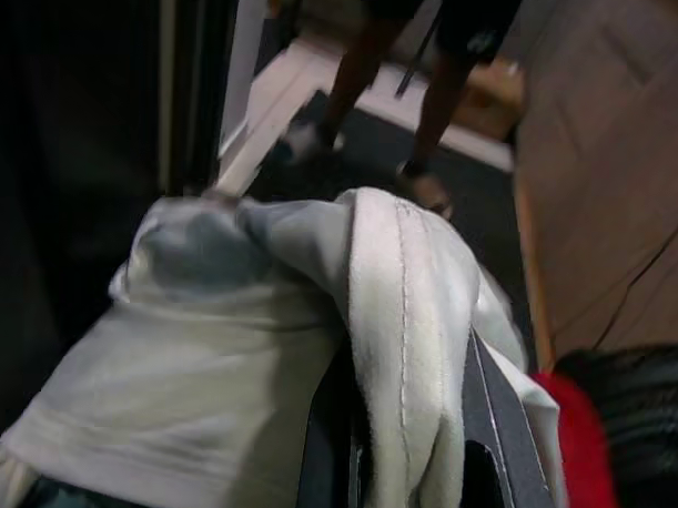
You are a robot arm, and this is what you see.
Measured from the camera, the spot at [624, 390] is 36.8 centimetres away.
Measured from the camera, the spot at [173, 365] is 12.6 centimetres away.
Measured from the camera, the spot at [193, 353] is 12.8 centimetres away.
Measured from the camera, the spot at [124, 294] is 14.7 centimetres away.
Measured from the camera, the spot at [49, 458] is 12.1 centimetres away.
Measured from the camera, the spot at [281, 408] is 11.2 centimetres away.
